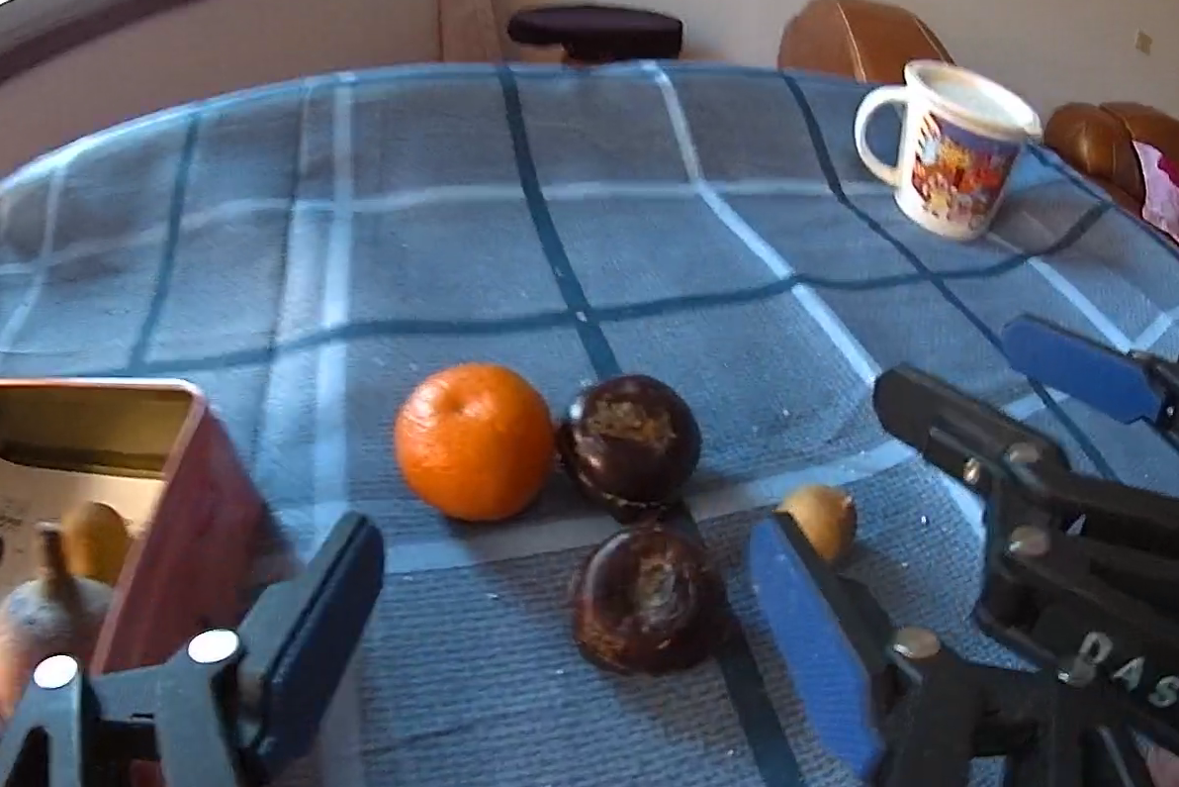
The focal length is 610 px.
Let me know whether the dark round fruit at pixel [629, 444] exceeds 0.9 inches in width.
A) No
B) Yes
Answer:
B
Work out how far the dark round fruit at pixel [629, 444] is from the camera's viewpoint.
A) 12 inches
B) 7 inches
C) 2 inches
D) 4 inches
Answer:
B
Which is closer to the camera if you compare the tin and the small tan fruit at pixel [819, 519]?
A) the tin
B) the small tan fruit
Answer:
A
